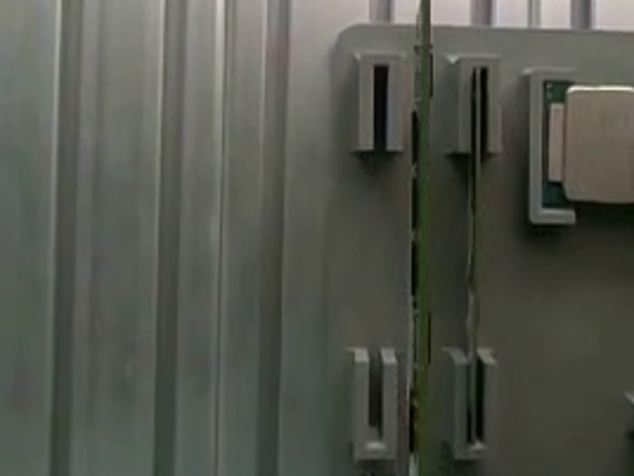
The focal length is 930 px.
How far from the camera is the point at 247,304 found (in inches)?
14.43

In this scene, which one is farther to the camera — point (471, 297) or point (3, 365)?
point (3, 365)

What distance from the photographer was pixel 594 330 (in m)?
0.359

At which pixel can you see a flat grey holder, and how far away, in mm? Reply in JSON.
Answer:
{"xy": [590, 363], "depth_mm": 360}

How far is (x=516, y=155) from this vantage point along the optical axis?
0.353 meters

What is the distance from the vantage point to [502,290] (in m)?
0.358

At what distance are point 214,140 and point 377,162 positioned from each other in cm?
6.4

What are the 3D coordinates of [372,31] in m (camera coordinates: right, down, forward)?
(0.021, -0.079, 0.353)

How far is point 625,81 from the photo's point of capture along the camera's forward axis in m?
0.353

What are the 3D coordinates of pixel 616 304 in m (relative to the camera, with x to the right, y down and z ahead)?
(0.116, 0.026, 0.358)

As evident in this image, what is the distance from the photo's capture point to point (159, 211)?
365 mm

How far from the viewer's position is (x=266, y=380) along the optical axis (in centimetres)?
36.8

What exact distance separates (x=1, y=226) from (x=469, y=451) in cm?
19.5

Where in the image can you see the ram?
[424, 266]

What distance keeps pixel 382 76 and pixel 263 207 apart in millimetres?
70

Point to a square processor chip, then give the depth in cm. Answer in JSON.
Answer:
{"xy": [613, 150], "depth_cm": 34.0}

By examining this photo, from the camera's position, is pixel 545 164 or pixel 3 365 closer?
pixel 545 164

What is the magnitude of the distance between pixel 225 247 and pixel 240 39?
8.1 cm

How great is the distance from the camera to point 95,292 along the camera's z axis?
1.202 feet
